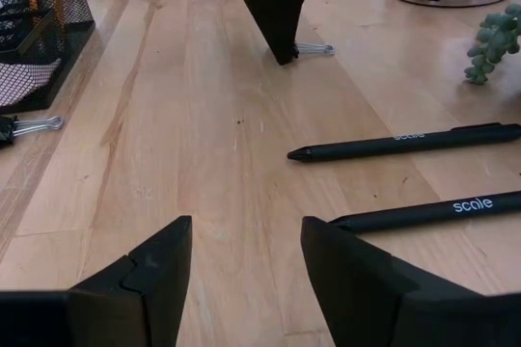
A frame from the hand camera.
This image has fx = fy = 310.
- How far should you strafe to line up with the black binder clip @ 4,128? In cm, please.
- Left: 17.4 cm
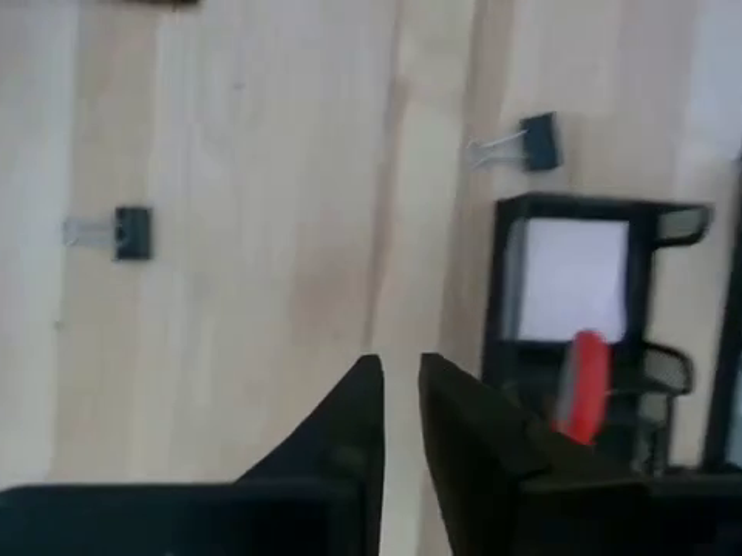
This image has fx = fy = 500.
- How far should you strafe to line up with the binder clip @ 535,155? In cm, please.
- Right: 10.1 cm
